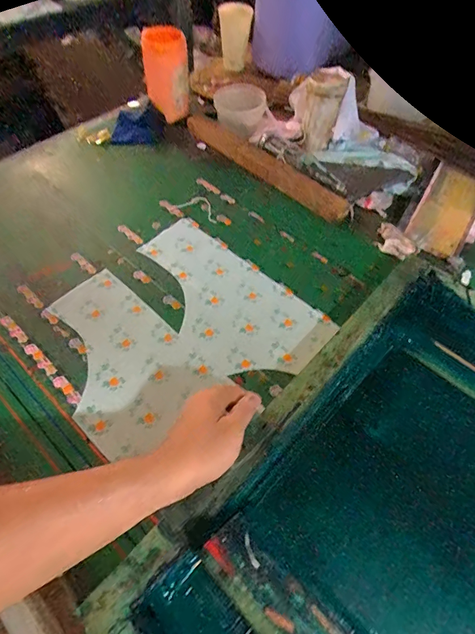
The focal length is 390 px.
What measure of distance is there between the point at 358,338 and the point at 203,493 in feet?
0.981

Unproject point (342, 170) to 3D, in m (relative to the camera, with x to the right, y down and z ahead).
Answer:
(0.220, -0.307, 0.811)

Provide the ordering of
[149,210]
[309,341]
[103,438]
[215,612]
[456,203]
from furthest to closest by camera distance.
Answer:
[149,210] → [456,203] → [309,341] → [103,438] → [215,612]

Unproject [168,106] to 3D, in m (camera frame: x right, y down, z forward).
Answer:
(-0.167, -0.510, 0.936)

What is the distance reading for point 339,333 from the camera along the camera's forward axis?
1.838 feet

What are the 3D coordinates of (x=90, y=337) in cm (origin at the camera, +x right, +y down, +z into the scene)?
(-22.8, 3.1, 59.8)

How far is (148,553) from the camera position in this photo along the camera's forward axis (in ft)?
1.298

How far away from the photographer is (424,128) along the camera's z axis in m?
0.832

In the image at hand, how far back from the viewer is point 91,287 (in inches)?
25.51

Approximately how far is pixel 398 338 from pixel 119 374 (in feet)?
1.367

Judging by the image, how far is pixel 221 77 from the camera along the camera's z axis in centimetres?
107.0

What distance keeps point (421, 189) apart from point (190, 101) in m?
0.603

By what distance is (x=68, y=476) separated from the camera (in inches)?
13.46

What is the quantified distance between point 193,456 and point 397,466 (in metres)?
0.305

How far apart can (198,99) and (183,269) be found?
0.587 meters

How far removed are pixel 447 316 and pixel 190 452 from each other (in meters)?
0.448

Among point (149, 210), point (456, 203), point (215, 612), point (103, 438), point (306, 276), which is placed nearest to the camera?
point (215, 612)

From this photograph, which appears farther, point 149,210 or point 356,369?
point 149,210

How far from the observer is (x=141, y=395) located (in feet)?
1.761

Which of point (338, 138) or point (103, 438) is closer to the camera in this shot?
point (103, 438)

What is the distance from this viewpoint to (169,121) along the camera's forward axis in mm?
930

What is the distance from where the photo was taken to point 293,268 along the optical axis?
0.683 m

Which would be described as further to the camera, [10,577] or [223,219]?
[223,219]
